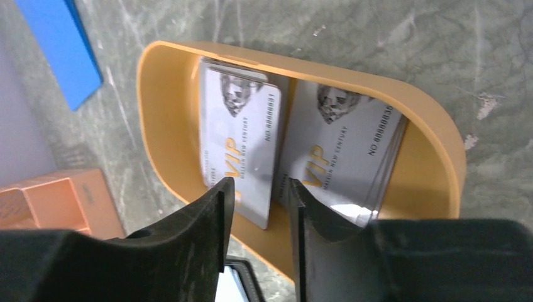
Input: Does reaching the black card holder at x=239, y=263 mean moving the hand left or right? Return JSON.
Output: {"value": "left"}
